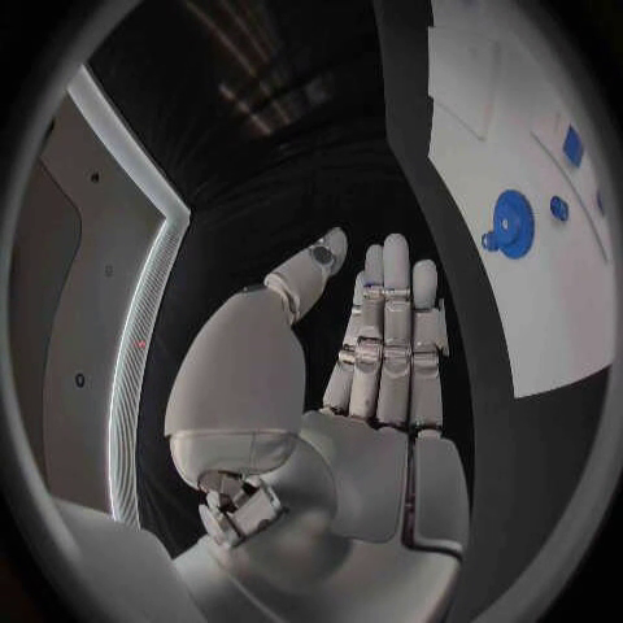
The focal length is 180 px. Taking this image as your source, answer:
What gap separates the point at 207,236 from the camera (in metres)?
1.199

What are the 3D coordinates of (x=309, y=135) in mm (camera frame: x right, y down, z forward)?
(-37, -1003, 1018)

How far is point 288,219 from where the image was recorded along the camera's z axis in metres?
0.957

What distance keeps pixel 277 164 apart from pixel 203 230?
29.45 inches

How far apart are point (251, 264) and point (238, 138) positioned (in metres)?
0.818

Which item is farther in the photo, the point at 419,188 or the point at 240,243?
the point at 240,243

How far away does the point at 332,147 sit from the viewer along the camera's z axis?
104.3 centimetres

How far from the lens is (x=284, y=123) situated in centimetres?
94.3

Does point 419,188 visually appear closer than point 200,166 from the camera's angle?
Yes

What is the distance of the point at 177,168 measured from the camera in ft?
3.299

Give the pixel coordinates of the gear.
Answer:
[509, 225]

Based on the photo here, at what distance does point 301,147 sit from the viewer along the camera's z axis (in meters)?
1.079

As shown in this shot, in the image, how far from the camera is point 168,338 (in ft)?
3.390

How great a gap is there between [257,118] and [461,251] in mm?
1332

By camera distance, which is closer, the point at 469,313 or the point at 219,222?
the point at 469,313

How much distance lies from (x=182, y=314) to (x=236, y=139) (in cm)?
109.2

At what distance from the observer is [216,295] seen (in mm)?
975

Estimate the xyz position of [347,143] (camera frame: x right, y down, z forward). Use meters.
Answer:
(0.218, -0.908, 0.973)
